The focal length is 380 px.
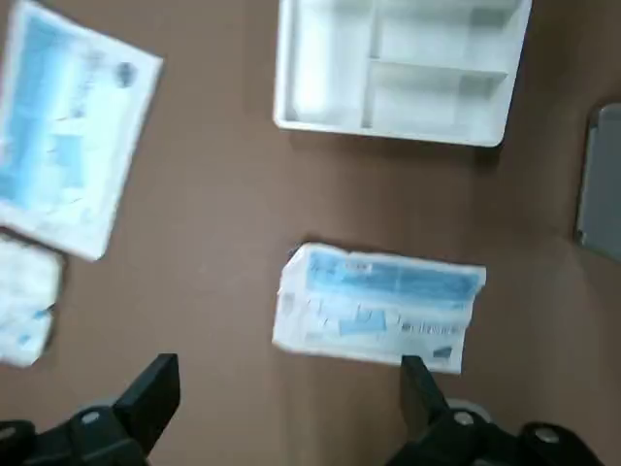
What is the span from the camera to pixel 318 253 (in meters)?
0.44

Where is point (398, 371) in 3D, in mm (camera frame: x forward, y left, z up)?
(495, -114, -175)

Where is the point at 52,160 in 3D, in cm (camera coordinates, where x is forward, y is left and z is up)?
(41.9, 29.1, 8.7)

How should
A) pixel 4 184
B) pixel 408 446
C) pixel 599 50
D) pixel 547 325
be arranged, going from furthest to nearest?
pixel 547 325 → pixel 4 184 → pixel 599 50 → pixel 408 446

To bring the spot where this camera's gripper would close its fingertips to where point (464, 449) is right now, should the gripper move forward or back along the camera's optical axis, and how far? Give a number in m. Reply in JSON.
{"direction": "back", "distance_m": 0.073}

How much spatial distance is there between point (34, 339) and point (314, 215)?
394 mm

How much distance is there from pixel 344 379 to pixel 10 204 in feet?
1.51

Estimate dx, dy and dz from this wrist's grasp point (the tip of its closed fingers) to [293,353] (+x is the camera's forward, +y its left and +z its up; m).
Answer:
(0.335, 0.016, -0.100)

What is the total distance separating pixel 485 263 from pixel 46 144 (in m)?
0.53

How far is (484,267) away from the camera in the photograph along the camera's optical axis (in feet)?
1.50

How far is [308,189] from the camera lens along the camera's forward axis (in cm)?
43.5

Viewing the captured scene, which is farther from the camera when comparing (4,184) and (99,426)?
(4,184)

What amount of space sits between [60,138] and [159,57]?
142 millimetres

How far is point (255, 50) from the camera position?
1.305 feet

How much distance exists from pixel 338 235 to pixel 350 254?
2.8cm

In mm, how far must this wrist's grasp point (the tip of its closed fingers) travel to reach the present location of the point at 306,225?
298

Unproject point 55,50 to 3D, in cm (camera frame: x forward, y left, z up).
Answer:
(39.3, 27.0, 19.7)

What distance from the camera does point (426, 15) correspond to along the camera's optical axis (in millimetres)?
385

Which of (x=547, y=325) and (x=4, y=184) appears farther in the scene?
(x=547, y=325)

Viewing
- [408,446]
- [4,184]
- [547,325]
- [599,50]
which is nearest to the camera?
[408,446]

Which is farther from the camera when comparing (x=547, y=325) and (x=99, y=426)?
(x=547, y=325)

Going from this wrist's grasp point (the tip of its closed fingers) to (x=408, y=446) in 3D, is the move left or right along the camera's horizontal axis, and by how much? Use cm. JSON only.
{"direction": "right", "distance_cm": 2.9}

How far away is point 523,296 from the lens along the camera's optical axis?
1.529 ft

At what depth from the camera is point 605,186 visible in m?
0.38

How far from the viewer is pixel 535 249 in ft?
1.48

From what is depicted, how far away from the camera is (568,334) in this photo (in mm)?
479

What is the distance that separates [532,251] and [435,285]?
12.5cm
